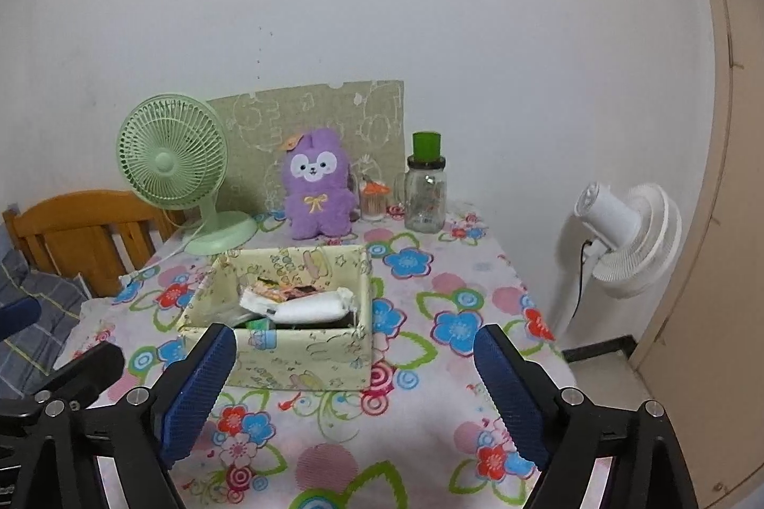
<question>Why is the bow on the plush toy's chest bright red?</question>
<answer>The bow on the plush toy is actually yellow, not red.</answer>
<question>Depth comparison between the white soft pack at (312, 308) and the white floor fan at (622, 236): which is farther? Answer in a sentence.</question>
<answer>It would be the white floor fan.</answer>
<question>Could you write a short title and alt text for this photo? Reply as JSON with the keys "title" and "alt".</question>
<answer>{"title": "Flowery Table by the Wall", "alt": "A table with a floral cloth holds a fan, a plush toy, a glass jar and an open storage box, with gripper fingers in the foreground."}</answer>
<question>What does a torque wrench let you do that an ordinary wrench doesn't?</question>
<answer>It lets you tighten a fastener to a specific, measured torque.</answer>
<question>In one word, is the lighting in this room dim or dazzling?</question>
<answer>Dim</answer>
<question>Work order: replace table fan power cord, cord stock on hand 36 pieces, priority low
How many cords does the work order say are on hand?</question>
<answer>36 pieces</answer>
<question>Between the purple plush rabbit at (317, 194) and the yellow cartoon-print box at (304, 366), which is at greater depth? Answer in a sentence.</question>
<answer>The purple plush rabbit, it's more distant.</answer>
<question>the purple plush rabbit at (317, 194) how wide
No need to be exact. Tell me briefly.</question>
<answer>About 12 centimeters, judging by the image.</answer>
